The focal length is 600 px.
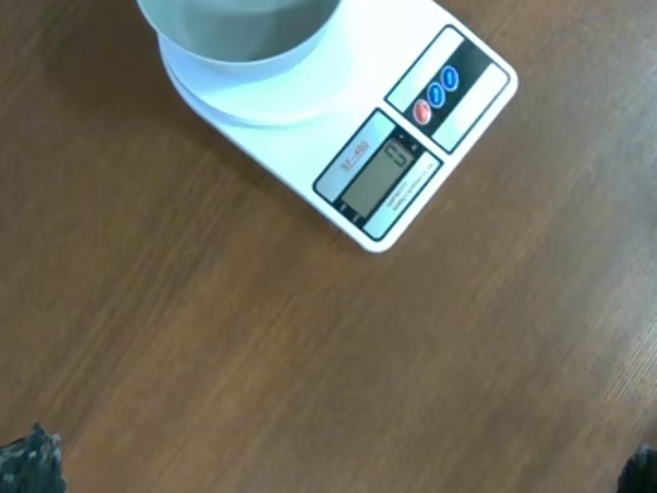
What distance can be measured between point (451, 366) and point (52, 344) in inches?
10.08

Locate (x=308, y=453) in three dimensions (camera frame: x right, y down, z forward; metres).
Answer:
(-0.012, 0.130, 0.371)

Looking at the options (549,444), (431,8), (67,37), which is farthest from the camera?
(67,37)

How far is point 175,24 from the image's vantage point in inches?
14.26

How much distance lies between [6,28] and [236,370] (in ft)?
0.938

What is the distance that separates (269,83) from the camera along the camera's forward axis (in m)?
0.366

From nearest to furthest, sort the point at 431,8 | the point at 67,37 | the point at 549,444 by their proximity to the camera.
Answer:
the point at 549,444
the point at 431,8
the point at 67,37

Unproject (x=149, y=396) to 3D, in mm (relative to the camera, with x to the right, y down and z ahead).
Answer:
(-113, 95, 379)

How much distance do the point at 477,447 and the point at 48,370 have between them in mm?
277

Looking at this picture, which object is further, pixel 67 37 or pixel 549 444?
pixel 67 37

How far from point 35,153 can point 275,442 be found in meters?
0.249

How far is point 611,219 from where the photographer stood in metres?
0.388

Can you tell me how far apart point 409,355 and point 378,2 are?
22.7 cm

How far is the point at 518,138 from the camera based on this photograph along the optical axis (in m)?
0.399

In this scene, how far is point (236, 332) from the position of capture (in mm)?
384

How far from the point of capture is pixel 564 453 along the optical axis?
366 millimetres

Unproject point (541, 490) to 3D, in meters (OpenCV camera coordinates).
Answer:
(0.134, 0.152, 0.363)

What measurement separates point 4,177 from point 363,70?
248mm

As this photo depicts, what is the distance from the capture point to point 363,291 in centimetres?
38.6

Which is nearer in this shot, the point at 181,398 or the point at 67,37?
the point at 181,398

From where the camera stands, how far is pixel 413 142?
0.382 meters

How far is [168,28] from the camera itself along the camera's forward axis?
13.68 inches

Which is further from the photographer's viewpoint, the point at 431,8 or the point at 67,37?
the point at 67,37
